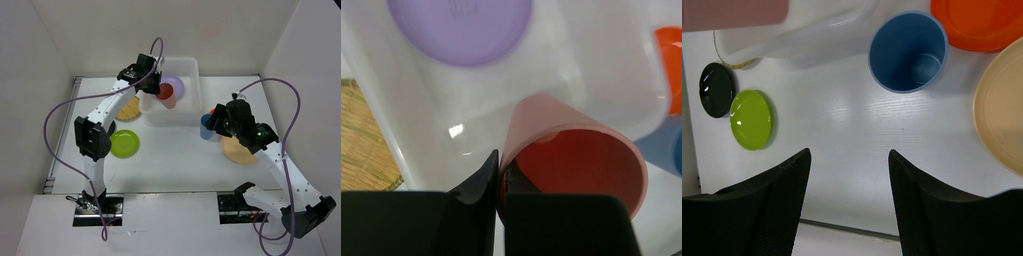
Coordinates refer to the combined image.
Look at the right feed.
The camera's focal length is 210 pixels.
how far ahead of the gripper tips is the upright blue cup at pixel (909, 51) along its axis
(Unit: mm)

208

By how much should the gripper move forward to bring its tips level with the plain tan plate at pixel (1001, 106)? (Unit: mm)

129

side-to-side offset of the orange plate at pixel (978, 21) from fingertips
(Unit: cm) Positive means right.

17.6

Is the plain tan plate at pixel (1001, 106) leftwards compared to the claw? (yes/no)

no

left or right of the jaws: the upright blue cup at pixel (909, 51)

right

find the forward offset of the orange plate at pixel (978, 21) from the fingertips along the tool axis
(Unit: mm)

223

